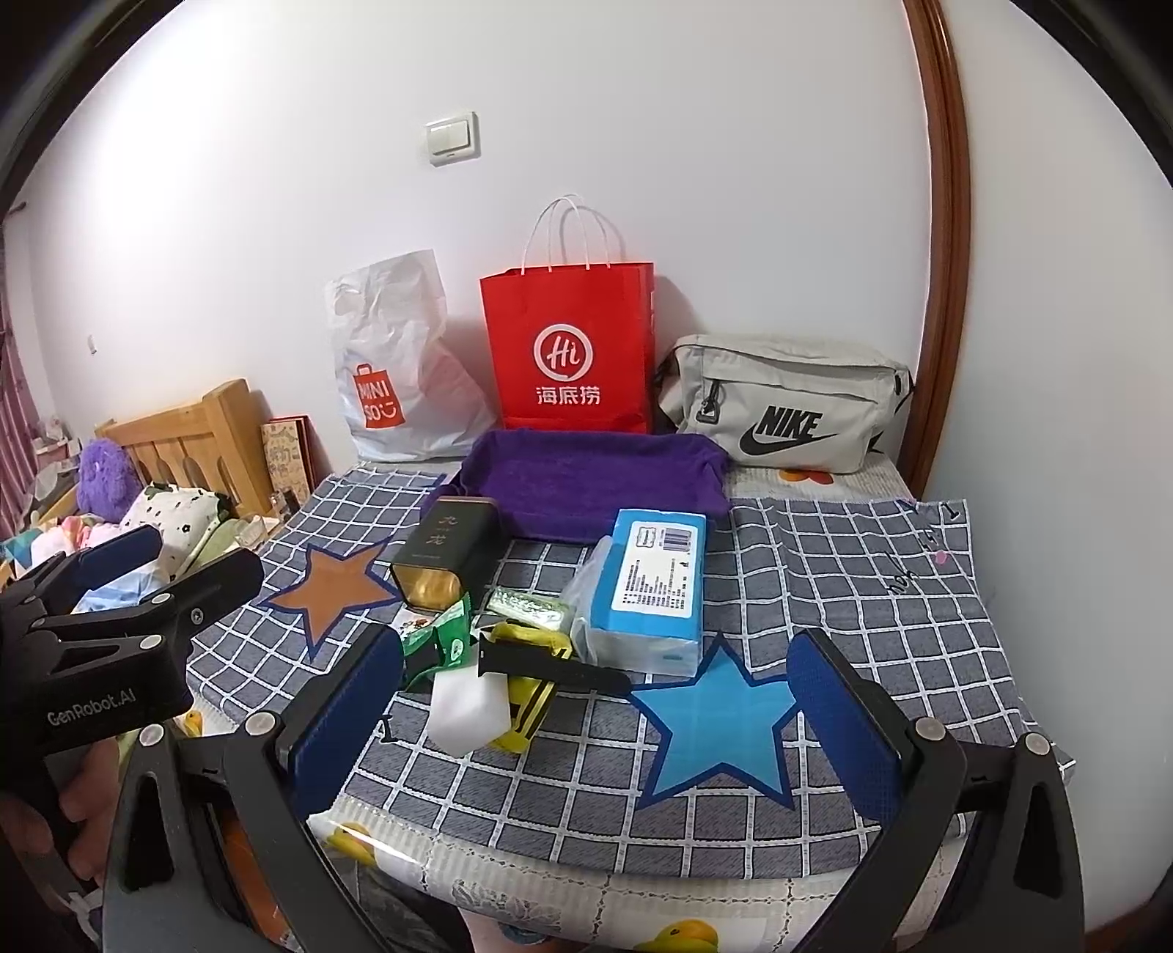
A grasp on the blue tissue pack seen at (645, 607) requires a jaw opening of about 87 mm.
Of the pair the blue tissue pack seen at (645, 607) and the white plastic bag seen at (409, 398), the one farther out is the white plastic bag.
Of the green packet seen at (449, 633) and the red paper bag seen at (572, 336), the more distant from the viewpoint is the red paper bag.
